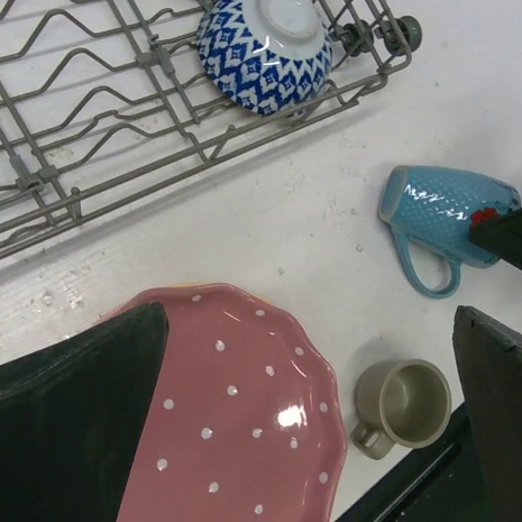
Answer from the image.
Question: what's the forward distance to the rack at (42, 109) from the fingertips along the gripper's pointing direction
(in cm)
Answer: 21.6 cm from the fingertips.

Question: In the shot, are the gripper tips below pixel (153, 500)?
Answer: No.

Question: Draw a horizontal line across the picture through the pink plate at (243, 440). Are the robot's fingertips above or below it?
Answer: The robot's fingertips appear above the pink plate at (243, 440) in the picture.

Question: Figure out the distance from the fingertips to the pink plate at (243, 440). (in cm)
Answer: 20.6 cm away.

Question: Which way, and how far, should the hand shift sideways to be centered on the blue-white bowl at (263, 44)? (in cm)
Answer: About 4.4 cm to the left, I think.

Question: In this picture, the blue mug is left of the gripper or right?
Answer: For the blue mug, it's right.

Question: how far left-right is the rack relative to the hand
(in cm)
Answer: Should be 20.0 cm to the left.

